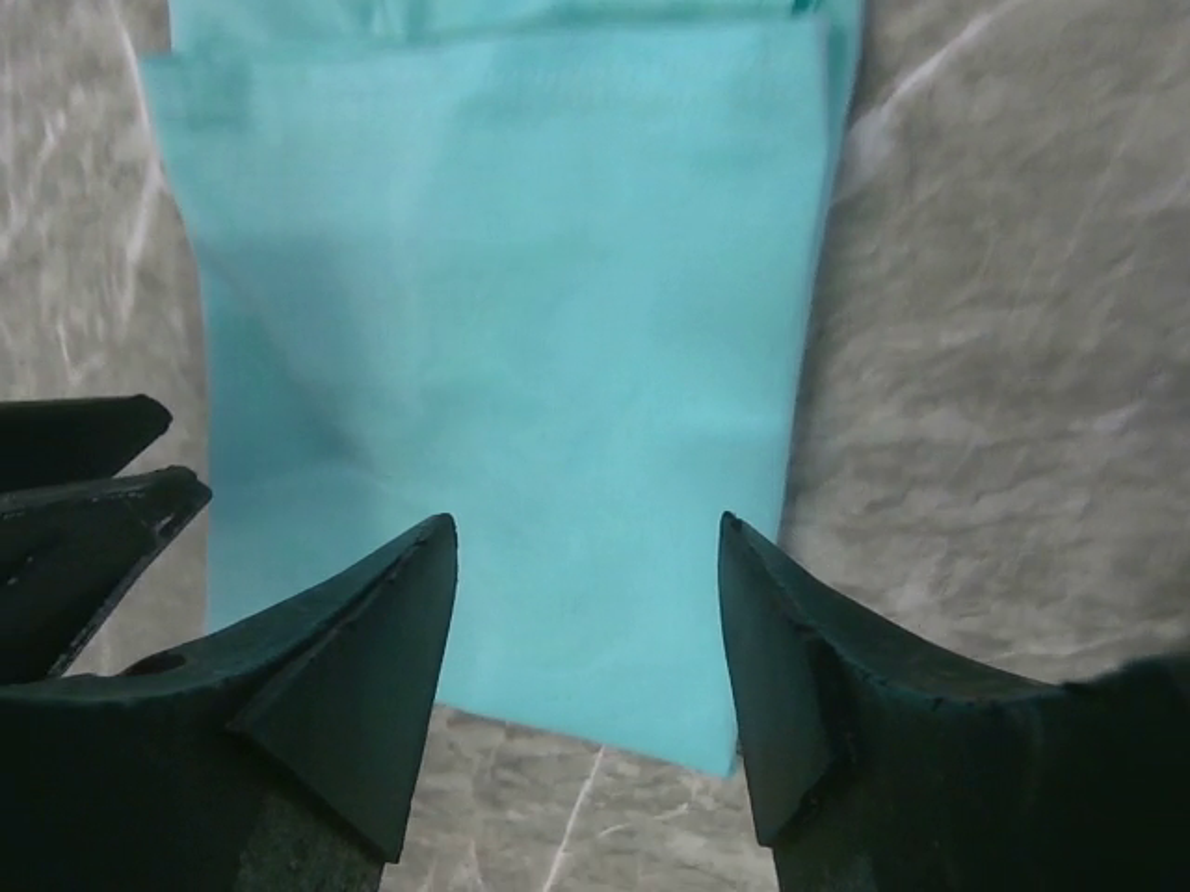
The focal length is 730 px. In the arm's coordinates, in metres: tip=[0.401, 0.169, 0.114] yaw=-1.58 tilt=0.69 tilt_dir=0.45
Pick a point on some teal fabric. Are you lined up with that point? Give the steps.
Teal fabric: at (506, 240)
Going straight down, the gripper lands at: (693, 428)
Error right in the image ≈ -0.059 m
Error up in the image ≈ 0.056 m
Image right, in the arm's axes = (cos(yaw), sin(yaw)) = (cos(-1.58), sin(-1.58)) = (-0.009, -1.000)
Image up, in the arm's axes = (-sin(yaw), cos(yaw)) = (1.000, -0.009)
Move = error right × image right + error up × image up = -0.059 × (-0.009, -1.000) + 0.056 × (1.000, -0.009) = (0.057, 0.058) m
New position = tip + move = (0.401, 0.169) + (0.057, 0.058) = (0.458, 0.227) m
Distance to move = √(0.057² + 0.058²) = 0.081 m
Lined up (within 0.02 m)? 0.081 ≥ 0.02, so no
